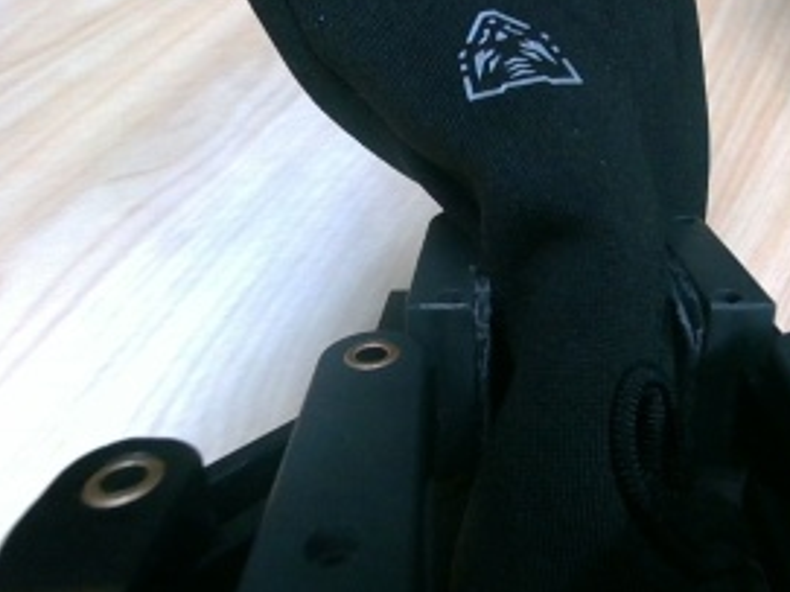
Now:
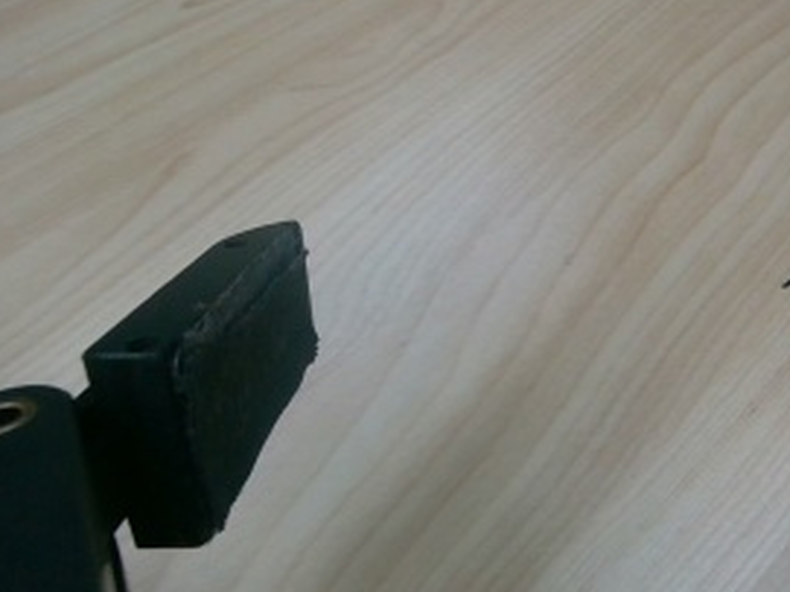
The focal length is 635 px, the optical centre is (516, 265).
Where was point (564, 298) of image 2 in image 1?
hidden
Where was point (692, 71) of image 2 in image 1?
hidden
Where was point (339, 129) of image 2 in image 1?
[175, 223]
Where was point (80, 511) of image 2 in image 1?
on the gripper
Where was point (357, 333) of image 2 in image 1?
hidden
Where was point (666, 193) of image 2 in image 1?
hidden
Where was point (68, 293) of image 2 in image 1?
out of view
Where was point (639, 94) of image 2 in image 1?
hidden
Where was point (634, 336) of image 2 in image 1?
hidden
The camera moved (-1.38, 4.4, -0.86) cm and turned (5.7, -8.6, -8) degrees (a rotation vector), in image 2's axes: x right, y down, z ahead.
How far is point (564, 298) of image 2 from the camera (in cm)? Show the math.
In image 1: hidden, so can't triangulate
Depth ≈ 21.0 cm
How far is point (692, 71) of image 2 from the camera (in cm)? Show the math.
In image 1: hidden, so can't triangulate
Depth ≈ 26.5 cm
